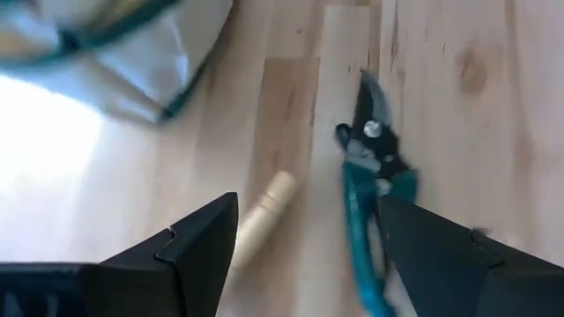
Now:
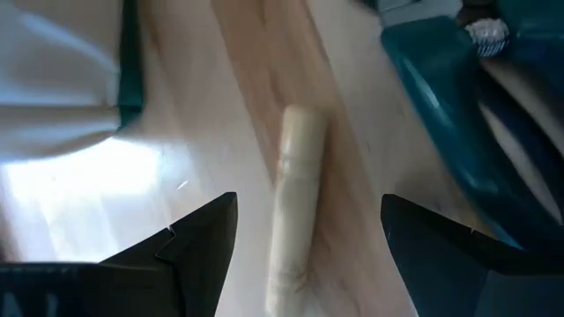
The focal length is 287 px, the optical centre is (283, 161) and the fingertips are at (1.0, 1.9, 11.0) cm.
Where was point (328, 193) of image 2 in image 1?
[281, 227]
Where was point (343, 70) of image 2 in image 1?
[317, 167]
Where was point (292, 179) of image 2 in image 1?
[267, 209]
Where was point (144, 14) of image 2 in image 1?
[211, 68]
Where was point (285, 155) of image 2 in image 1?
[268, 194]
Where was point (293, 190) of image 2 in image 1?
[265, 217]
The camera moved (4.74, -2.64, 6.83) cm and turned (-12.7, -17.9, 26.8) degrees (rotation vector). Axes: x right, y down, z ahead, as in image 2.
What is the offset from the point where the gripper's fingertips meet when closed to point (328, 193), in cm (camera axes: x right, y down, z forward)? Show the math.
Same point in image 1: (281, 227)
Lens distortion: small
Without the rotation = (281, 227) rotated by (12.7, 17.9, -26.8) degrees = (386, 138)
Disparity in x = 386 - 328 = 58 px
Pixels from centre = 386 - 283 = 103 px
Depth = (focal length × move right - pixels from centre × move ahead) / disparity = (287 × 4.74 - 103 × 6.83) / 58 = (1360.38 - 703.49) / 58 = 656.89 / 58 = 11.3 cm
Right of the camera = (x - centre x) × depth / focal length = (328 - 283) × 11.3 / 287 = 1.8 cm
Down from the camera = (y - centre y) × depth / focal length = (193 - 161) × 11.3 / 287 = 1.3 cm
From the fingertips = (right, down, depth) - fingertips = (1.8, 1.3, 11.3) - (1.0, 1.9, 11.0) = (0.8, -0.6, 0.3) cm
Between the fingers? maybe
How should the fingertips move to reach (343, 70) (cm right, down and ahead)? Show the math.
Same point in image 1: (317, 167)
Lens distortion: small
Without the rotation = (317, 167) rotated by (12.7, 17.9, -26.8) degrees = (397, 61)
Disparity in x = 397 - 343 = 54 px
Pixels from centre = 397 - 283 = 114 px
Depth = (focal length × move right - pixels from centre × move ahead) / disparity = (287 × 4.74 - 114 × 6.83) / 54 = (1360.38 - 778.62) / 54 = 581.76 / 54 = 10.8 cm
Right of the camera = (x - centre x) × depth / focal length = (343 - 283) × 10.8 / 287 = 2.3 cm
Down from the camera = (y - centre y) × depth / focal length = (70 - 161) × 10.8 / 287 = -3.4 cm
From the fingertips = (right, down, depth) - fingertips = (2.3, -3.4, 10.8) - (1.0, 1.9, 11.0) = (1.3, -5.3, -0.2) cm
Between the fingers? no
